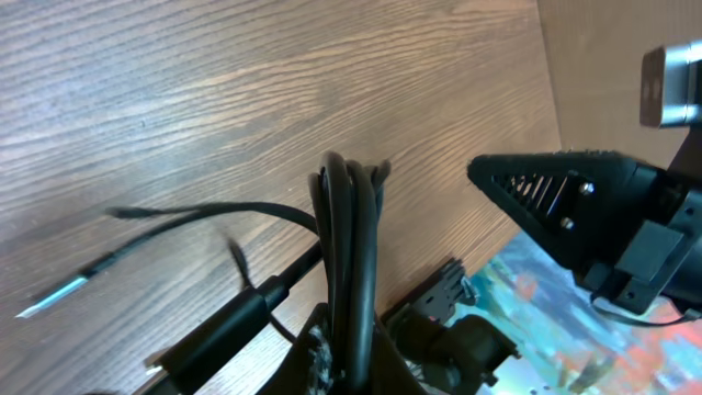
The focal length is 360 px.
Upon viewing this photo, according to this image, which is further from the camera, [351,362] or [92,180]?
[92,180]

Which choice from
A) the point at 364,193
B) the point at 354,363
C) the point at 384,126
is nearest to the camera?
the point at 354,363

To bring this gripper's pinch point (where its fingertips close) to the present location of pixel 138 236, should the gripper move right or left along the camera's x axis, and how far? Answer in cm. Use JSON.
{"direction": "left", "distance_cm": 20.0}

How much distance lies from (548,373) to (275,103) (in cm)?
121.3

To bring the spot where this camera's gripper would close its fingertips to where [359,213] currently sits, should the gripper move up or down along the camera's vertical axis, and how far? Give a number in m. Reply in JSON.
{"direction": "up", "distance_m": 0.030}

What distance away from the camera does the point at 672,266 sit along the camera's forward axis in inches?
6.25

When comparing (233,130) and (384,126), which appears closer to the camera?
(233,130)

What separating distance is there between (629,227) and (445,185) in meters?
0.39

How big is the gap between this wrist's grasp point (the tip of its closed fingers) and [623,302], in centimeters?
15.2

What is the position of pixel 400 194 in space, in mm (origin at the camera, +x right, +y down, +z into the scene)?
(71, -5, 517)

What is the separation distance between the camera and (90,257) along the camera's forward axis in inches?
12.34

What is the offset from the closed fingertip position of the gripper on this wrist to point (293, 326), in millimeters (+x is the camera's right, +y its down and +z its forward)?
(-70, 122, 336)

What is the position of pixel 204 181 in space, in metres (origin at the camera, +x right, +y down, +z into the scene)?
(-0.151, -0.017, 0.364)

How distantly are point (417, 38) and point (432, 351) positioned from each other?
1.376 ft

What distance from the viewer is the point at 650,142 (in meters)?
0.66

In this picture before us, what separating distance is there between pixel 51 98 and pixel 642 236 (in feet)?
1.36

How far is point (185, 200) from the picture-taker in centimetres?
35.5

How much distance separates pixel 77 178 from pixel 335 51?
30.4 centimetres

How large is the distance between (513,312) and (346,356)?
4.024 ft

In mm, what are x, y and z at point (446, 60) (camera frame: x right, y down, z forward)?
(148, -214, 553)

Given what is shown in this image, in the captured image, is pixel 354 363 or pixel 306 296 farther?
pixel 306 296

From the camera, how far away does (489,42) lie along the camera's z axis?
0.61m

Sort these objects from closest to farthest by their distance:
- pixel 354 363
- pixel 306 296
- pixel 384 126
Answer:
1. pixel 354 363
2. pixel 306 296
3. pixel 384 126

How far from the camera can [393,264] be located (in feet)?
1.70

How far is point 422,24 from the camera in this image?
52.0 cm

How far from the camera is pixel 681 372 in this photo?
2.624 ft

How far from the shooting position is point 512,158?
0.21 metres
